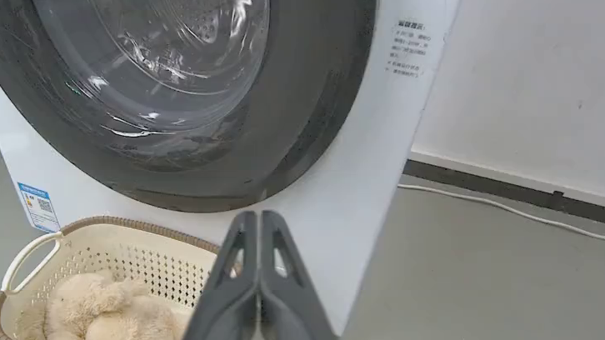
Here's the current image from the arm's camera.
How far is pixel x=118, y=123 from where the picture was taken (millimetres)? 497mm.
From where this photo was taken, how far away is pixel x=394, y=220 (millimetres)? 918mm.
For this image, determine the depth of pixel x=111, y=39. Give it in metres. 0.497m.
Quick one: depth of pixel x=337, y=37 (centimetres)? 34.4cm.
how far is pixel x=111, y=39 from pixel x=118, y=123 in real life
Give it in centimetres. 10.6cm.
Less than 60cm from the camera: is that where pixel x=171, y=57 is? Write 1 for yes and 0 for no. 1
